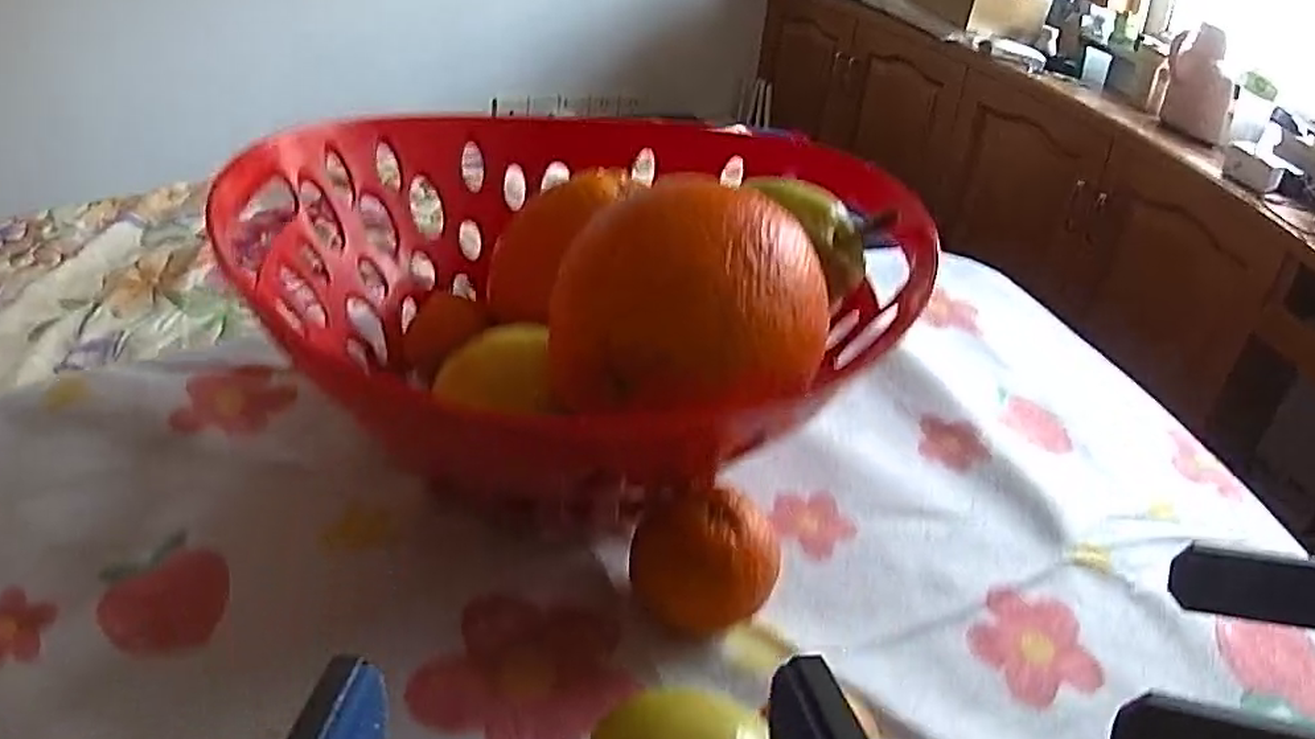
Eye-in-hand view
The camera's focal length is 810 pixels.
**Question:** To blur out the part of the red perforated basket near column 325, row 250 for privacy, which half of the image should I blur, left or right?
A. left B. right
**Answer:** A

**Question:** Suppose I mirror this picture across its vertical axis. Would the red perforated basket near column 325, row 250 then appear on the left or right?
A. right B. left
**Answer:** A

